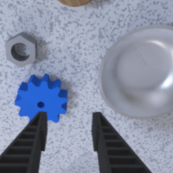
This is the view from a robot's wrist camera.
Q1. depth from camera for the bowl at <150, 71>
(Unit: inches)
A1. 8.9 in.

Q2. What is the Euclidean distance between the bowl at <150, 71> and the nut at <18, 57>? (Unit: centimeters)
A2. 12.3 cm.

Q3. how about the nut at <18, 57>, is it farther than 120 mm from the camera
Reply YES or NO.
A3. YES.

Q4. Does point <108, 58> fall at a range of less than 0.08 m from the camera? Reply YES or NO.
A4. NO.

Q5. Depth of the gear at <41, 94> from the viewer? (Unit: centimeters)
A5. 21.7 cm.

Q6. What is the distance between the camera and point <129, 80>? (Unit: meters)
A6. 0.230 m.

